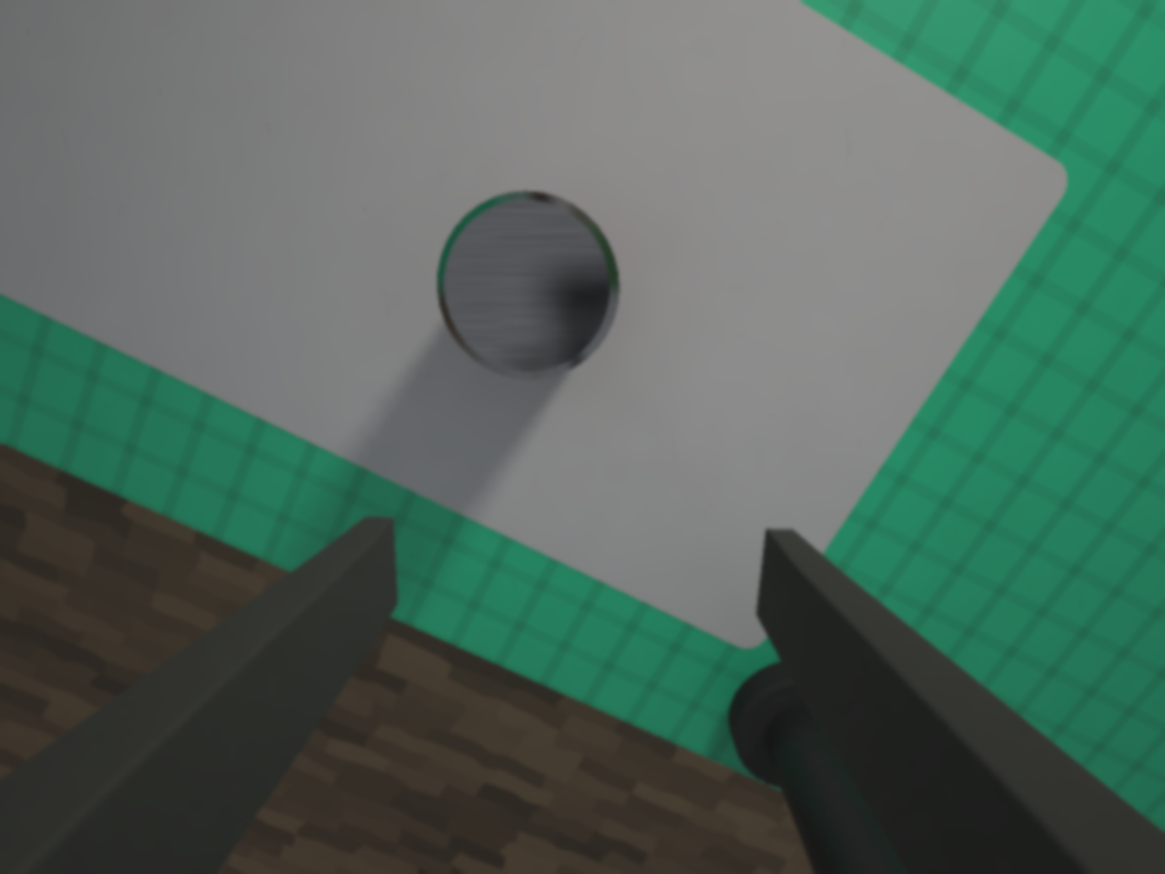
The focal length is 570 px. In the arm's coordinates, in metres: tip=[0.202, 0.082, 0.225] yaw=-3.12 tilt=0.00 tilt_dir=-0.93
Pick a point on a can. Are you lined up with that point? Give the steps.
Can: at (528, 284)
Going straight down, the gripper lands at: (584, 394)
Gap right in the picture ≈ -0.024 m
Gap up in the picture ≈ 0.061 m
Picture right, in the arm's axes = (cos(yaw), sin(yaw)) = (cos(-3.12), sin(-3.12)) = (-1.000, -0.022)
Picture up, in the arm's axes = (-sin(yaw), cos(yaw)) = (0.022, -1.000)
Move = gap right * picture right + gap up * picture up = -0.024 * (-1.000, -0.022) + 0.061 * (0.022, -1.000) = (0.025, -0.060) m
Target = tip + move = (0.202, 0.082) + (0.025, -0.060) = (0.227, 0.022) m
Length of the move = sqrt(0.025^2 + (-0.060)^2) = 0.065 m
Lined up (within 0.02 m)? 0.065 >= 0.02, so no
